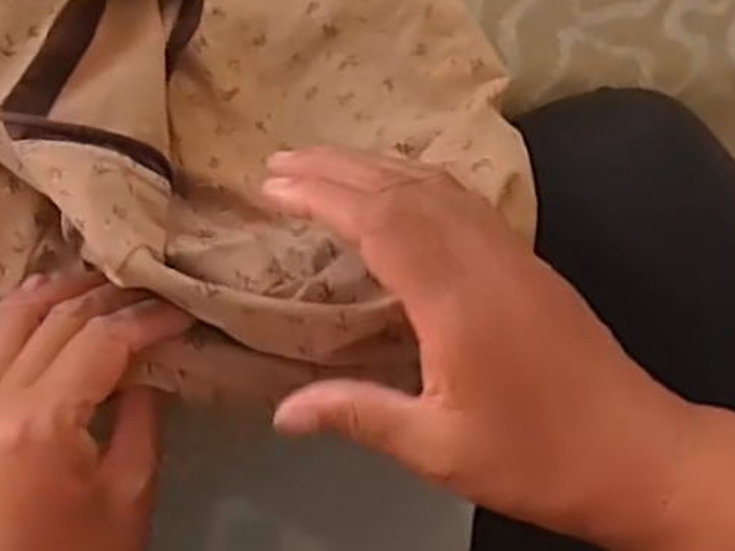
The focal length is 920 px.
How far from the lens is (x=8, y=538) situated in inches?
11.61

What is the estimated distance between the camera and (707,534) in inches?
11.75

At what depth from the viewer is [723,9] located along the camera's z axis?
51.1 centimetres

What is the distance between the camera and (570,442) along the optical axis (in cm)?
30.1

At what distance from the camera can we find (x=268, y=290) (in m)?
0.334

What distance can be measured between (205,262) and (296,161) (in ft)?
0.169

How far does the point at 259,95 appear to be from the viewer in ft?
1.409

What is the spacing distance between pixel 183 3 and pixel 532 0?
188 mm

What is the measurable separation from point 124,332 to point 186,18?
0.487ft

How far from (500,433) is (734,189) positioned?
0.646ft

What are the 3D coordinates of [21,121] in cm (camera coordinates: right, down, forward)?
(-13.7, -6.1, 34.4)

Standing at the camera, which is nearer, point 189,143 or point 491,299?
point 491,299

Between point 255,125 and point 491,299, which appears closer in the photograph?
point 491,299

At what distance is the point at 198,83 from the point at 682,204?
0.731ft

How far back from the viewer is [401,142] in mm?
415

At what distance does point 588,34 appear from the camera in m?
0.487

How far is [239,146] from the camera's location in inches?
16.50

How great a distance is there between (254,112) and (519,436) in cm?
20.4

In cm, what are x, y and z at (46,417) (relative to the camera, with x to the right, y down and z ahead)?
(-10.6, 4.7, 29.6)

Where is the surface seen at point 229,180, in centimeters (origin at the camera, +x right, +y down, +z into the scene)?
(-6.3, -4.3, 40.9)
